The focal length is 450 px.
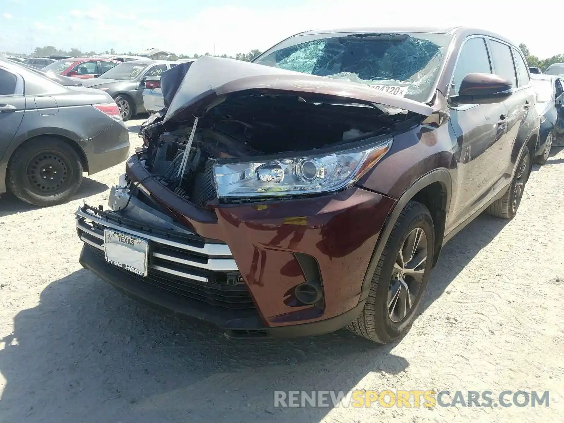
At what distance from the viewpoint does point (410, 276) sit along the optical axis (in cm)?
261

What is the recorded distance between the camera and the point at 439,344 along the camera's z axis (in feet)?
8.61

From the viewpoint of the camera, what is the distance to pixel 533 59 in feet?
120

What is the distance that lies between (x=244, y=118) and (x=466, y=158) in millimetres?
1423

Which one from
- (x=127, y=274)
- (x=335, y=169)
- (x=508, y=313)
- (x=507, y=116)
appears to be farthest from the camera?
(x=507, y=116)

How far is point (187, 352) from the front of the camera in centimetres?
250

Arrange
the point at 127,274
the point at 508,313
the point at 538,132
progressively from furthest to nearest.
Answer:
the point at 538,132 > the point at 508,313 > the point at 127,274

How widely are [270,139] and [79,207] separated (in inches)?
46.3

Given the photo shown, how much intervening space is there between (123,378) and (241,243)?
39.7 inches

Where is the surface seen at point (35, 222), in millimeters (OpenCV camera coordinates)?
(-2349, 106, 4262)

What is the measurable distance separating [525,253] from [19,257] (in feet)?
13.9

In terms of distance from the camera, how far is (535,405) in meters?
2.18

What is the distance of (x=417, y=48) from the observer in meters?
3.07

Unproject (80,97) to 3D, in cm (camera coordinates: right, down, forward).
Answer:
(-220, -125, 488)

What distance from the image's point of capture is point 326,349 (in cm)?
257

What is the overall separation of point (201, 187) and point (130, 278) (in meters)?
0.61

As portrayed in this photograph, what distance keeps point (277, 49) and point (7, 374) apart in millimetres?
3070

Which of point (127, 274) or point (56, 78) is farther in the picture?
point (56, 78)

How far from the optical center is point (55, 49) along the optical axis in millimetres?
78188

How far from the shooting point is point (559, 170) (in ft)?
23.7

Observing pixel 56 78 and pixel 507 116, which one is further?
pixel 56 78

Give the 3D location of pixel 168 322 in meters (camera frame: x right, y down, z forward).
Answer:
(-0.70, 0.69, 2.77)

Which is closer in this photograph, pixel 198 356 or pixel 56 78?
pixel 198 356
